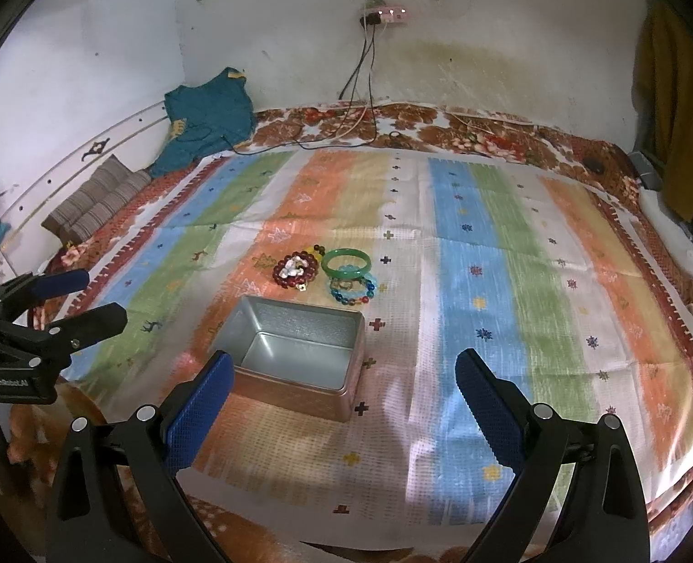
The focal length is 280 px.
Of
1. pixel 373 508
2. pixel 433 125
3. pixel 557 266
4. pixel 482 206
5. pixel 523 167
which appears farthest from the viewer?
pixel 433 125

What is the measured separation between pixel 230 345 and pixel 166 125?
3.988 feet

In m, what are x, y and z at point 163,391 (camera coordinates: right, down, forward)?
(-0.218, 0.131, 0.263)

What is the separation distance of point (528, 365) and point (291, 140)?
0.90m

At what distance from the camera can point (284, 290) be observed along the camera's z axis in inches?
15.65

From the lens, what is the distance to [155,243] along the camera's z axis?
0.50 meters

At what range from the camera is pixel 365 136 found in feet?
2.67

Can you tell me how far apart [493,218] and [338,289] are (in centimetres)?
34.5

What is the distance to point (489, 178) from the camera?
24.20 inches

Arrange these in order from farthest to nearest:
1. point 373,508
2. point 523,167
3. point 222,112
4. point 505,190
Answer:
1. point 222,112
2. point 523,167
3. point 505,190
4. point 373,508

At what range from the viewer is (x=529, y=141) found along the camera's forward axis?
732 millimetres

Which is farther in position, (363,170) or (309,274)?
(363,170)

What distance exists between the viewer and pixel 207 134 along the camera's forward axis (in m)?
0.84

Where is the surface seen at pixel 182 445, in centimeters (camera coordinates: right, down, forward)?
(-5.0, 5.0, 6.3)

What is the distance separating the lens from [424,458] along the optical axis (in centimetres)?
21.5

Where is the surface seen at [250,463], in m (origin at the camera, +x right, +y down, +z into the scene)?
(-0.092, 0.173, 0.215)

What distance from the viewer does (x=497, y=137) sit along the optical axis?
75.9 centimetres

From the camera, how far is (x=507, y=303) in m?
0.35

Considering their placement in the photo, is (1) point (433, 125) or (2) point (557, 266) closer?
(2) point (557, 266)

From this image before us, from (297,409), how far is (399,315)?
17.0 centimetres

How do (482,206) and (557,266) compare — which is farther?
(482,206)

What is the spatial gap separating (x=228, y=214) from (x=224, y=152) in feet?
1.46

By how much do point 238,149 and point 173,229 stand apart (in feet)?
1.53
